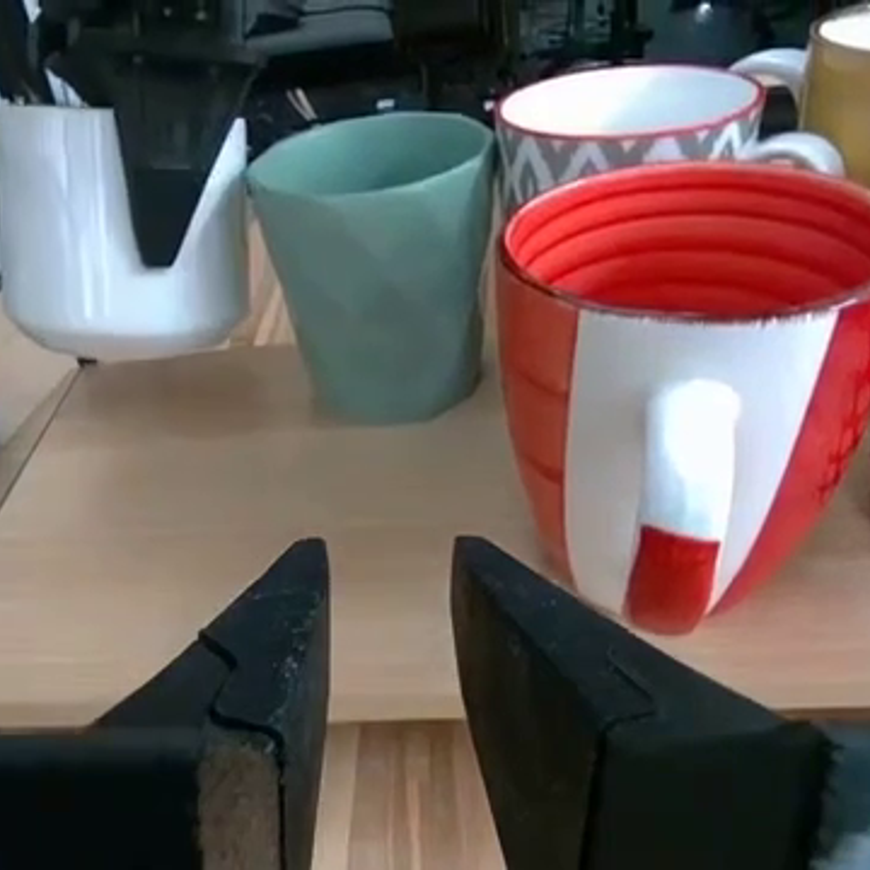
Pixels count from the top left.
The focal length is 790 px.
Prompt: Which vertical rule-of-thirds line is the white mug located at <122, 242> farther from: right or left?
Response: right

Prompt: If the white mug located at <122, 242> were moved farther out on its current side of the gripper, which way would it go in the image, left or right?
Response: left

